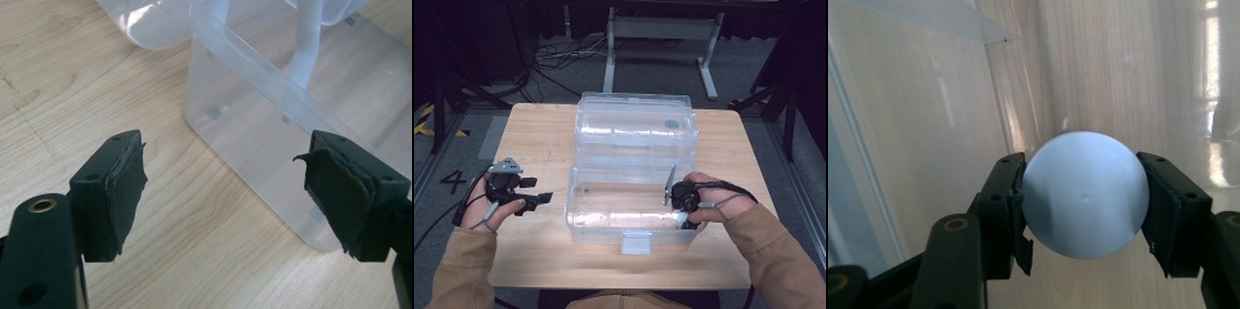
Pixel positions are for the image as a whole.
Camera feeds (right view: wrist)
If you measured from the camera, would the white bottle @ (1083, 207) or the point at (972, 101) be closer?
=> white bottle @ (1083, 207)
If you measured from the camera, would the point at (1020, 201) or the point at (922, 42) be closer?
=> point at (1020, 201)
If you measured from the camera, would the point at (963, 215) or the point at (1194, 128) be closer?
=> point at (963, 215)
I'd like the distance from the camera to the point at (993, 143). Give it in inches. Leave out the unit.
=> 6.0
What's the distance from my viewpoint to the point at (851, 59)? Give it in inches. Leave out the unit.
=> 5.9
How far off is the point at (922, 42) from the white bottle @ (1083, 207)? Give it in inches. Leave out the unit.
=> 4.6
